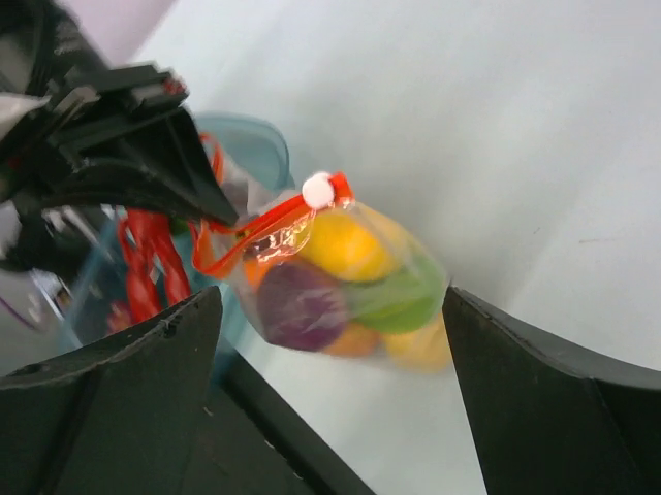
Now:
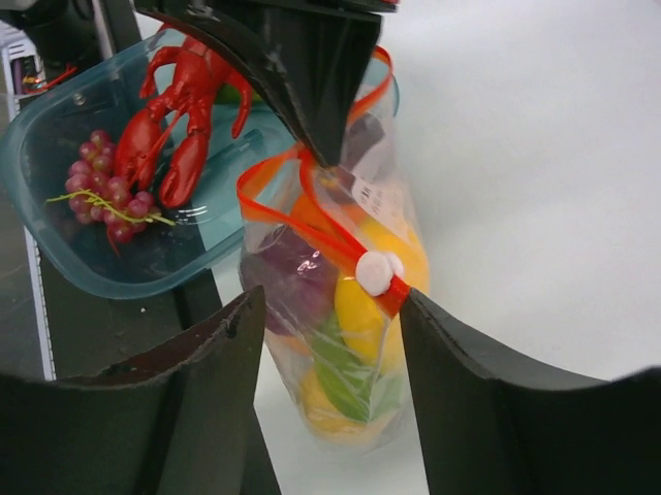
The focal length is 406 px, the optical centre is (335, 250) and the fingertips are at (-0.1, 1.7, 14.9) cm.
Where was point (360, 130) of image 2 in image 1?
[232, 189]
